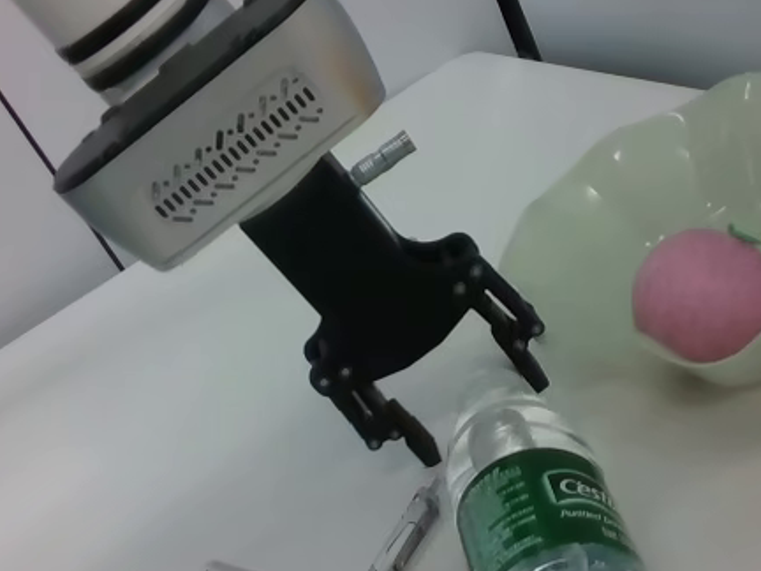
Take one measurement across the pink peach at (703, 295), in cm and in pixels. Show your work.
True size ≈ 5.7 cm
Edge pixels: (657, 342), (754, 245)
Size in the image = sqrt((754 - 657)^2 + (342 - 245)^2) = 137 px
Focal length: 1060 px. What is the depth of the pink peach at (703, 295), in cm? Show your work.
Distance from the camera = focal length * true size / size in the image = 1060 * 5.7 / 137 = 44.1 cm
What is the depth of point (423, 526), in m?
0.467
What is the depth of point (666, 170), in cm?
55.6
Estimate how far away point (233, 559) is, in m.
0.511
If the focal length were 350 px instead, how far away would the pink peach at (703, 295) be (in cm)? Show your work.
Distance from the camera = focal length * true size / size in the image = 350 * 5.7 / 137 = 14.6 cm
